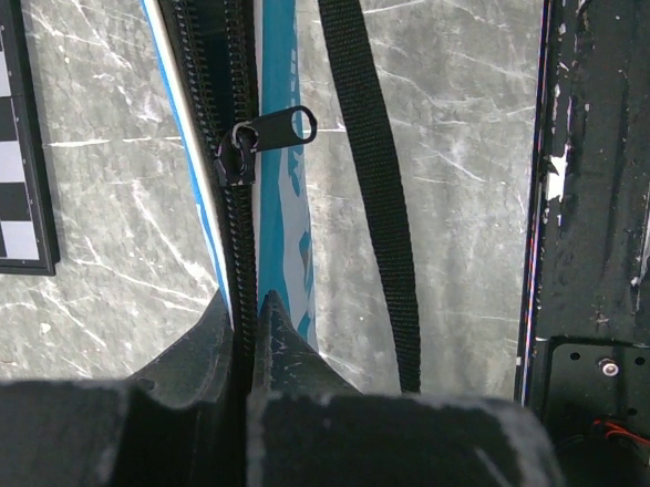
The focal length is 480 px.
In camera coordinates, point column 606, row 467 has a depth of 0.343 metres.
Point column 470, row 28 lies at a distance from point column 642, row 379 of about 0.273 metres.
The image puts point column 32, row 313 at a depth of 0.452 metres.
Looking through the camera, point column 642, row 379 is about 0.360 metres away.
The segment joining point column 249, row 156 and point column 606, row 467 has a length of 0.360 metres.
